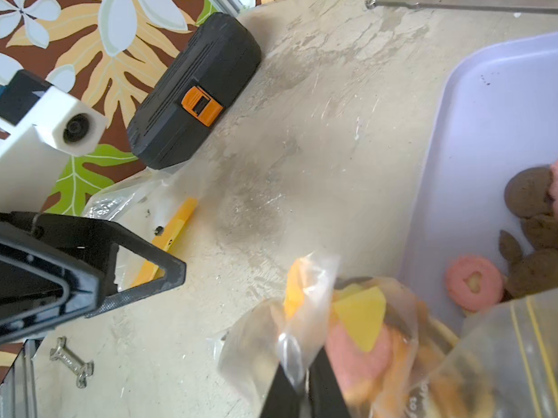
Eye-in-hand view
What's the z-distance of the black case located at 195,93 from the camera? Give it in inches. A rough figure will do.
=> Around 17 in.
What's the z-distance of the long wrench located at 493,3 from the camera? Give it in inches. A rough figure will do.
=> Around 9 in.
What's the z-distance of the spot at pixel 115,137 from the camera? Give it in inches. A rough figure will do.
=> Around 24 in.
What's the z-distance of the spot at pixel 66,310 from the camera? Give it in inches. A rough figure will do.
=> Around 6 in.
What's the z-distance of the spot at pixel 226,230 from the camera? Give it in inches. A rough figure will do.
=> Around 14 in.
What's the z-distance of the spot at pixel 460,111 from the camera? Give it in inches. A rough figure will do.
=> Around 9 in.
